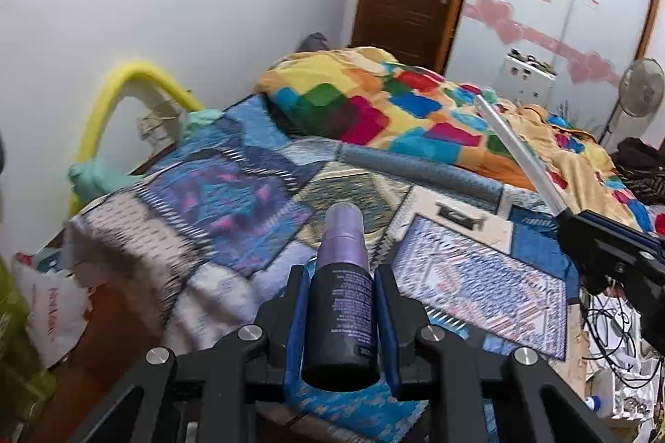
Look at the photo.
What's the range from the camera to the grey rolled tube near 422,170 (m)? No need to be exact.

0.66 m

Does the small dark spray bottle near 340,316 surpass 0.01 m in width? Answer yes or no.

Yes

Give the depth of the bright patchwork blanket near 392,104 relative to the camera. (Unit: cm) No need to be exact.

83 cm

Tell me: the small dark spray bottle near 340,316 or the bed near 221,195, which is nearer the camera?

The small dark spray bottle

